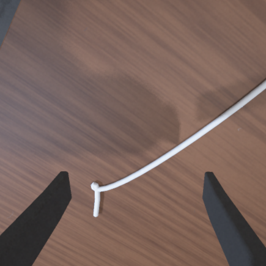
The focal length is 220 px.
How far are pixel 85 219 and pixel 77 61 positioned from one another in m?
0.187

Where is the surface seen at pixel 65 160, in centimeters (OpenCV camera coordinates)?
(-7.3, 2.9, 25.3)

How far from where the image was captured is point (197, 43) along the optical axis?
18.9 centimetres

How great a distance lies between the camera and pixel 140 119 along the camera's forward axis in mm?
223

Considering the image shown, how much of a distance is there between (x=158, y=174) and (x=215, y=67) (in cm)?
12.5

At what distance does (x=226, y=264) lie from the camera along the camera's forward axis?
0.284m

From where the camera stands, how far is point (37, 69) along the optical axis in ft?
0.716

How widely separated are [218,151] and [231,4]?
135 mm

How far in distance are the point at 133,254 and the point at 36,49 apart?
26.4 centimetres

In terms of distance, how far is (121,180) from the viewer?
0.816 ft

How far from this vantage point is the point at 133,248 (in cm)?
29.2

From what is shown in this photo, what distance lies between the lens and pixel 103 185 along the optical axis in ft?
0.854

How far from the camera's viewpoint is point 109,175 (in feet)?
0.832

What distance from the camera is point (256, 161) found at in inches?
8.82

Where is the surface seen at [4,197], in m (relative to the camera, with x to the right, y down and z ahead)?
(-0.153, 0.077, 0.285)

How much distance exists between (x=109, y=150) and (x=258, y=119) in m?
0.152

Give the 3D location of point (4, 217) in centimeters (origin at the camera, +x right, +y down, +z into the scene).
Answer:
(-15.9, 10.6, 29.9)
